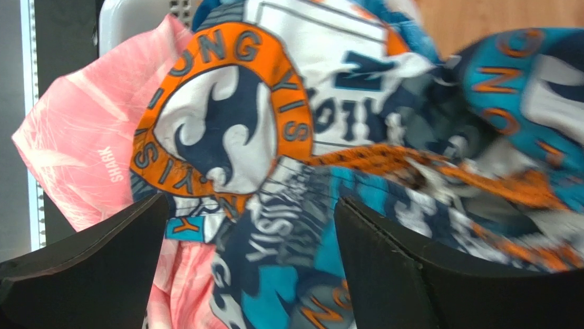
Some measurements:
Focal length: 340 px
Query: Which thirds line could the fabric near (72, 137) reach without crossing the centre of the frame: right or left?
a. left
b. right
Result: a
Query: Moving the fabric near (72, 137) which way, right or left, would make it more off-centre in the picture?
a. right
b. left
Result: b
